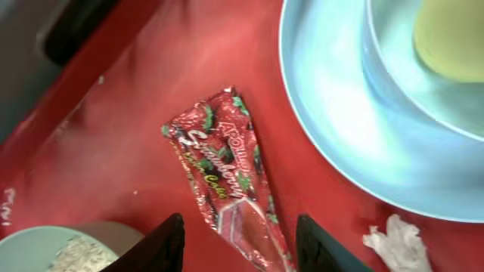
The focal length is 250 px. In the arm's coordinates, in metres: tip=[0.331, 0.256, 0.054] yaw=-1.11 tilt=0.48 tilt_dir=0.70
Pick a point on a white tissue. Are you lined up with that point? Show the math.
White tissue: pixel (397, 243)
Spot straight below the gripper: (250, 197)
Error right in the picture ~ 0.079 m
Error up in the picture ~ -0.021 m
Picture right, in the arm's axes = (cos(yaw), sin(yaw)) = (cos(-1.11), sin(-1.11)) = (0.445, -0.896)
Picture up, in the arm's axes = (-sin(yaw), cos(yaw)) = (0.896, 0.445)
Move = error right * picture right + error up * picture up = 0.079 * (0.445, -0.896) + (-0.021) * (0.896, 0.445) = (0.016, -0.080) m
Goal = tip + move = (0.331, 0.256) + (0.016, -0.080) = (0.347, 0.176) m
Distance to move = sqrt(0.016**2 + (-0.080)**2) = 0.082 m
Lined up (within 0.02 m)? 0.082 >= 0.02, so no
